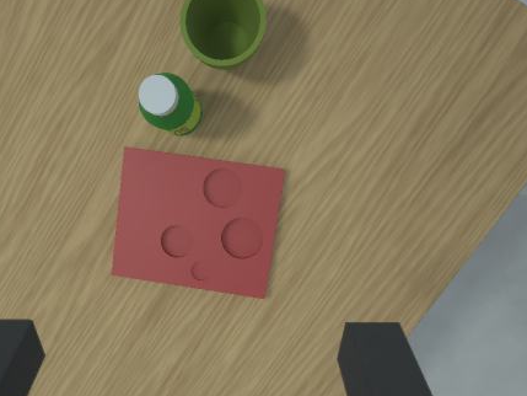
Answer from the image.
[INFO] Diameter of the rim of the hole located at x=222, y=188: 41 mm
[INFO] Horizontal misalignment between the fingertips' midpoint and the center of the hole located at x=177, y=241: 69 mm
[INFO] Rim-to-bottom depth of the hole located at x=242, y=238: 7 mm
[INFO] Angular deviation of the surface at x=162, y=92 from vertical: 90 deg
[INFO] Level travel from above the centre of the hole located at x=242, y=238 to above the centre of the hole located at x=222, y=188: 56 mm
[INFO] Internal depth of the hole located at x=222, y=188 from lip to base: 5 mm
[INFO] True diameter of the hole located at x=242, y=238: 44 mm
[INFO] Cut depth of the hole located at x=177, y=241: 6 mm
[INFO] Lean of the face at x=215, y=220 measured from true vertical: 90 deg
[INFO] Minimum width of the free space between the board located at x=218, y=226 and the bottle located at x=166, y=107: 19 mm
